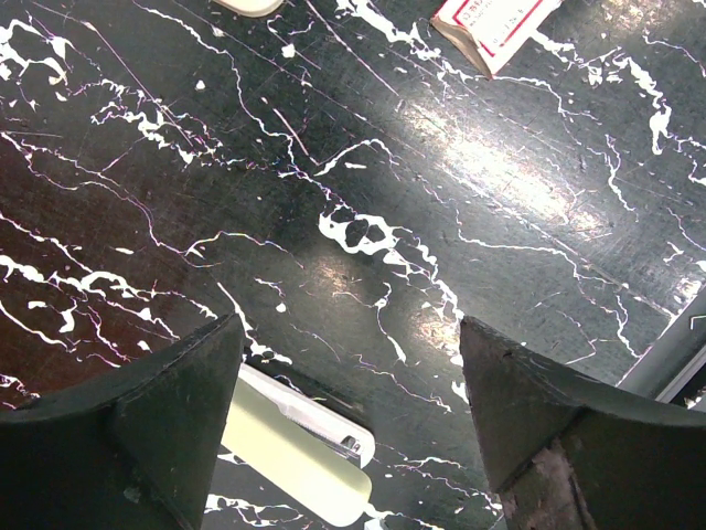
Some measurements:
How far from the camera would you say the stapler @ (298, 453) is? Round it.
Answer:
approx. 9 inches
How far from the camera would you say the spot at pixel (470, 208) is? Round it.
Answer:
approx. 9 inches
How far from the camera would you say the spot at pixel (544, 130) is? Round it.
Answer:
approx. 9 inches
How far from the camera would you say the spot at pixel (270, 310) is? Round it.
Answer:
approx. 10 inches
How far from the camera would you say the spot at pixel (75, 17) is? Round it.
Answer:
approx. 8 inches
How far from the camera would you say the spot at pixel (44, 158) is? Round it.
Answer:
approx. 9 inches
